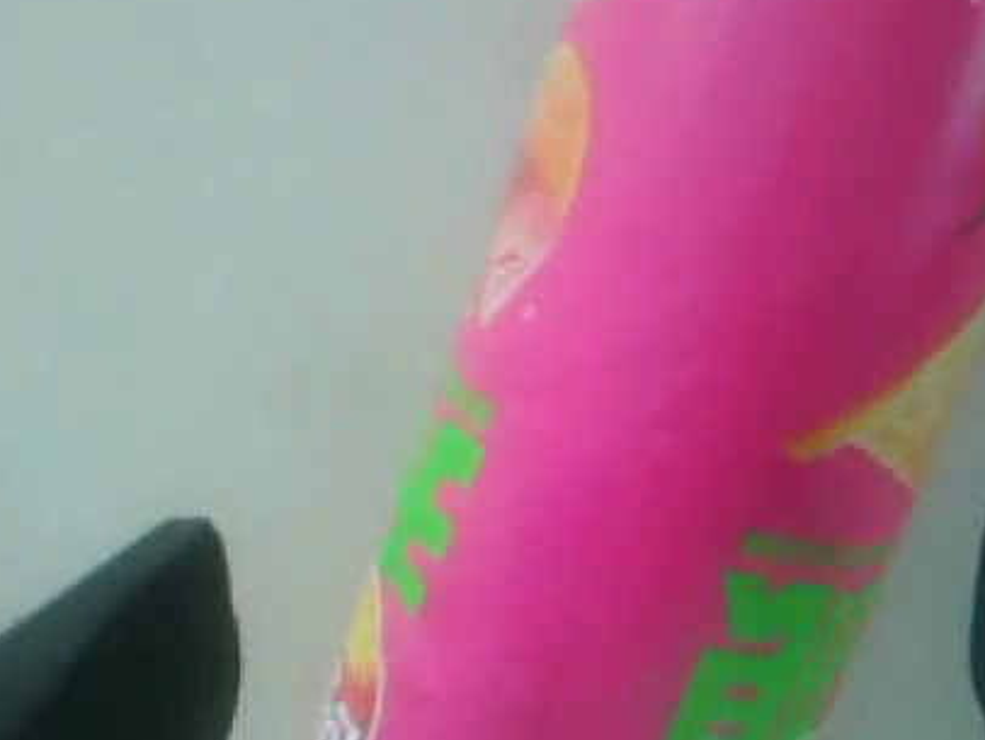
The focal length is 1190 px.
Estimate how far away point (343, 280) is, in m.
0.191
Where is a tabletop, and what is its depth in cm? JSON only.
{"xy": [93, 163], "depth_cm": 19.5}
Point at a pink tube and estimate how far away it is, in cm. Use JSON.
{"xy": [750, 331], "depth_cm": 11.5}
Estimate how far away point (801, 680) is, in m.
0.129
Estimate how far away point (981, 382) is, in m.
0.178
